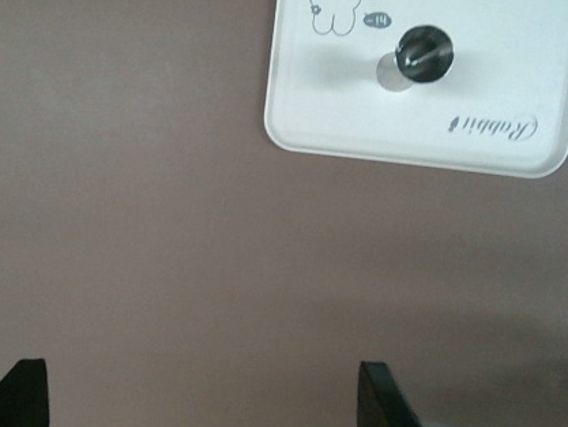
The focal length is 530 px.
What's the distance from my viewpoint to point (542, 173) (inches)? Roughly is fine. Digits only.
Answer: 22
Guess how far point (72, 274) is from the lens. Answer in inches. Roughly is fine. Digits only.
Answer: 23
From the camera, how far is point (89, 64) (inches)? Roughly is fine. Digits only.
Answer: 22
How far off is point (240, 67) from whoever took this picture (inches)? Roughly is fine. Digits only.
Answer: 22
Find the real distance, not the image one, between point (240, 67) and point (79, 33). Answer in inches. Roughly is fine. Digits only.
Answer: 7
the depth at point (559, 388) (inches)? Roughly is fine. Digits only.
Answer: 24
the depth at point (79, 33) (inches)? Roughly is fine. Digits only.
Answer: 21
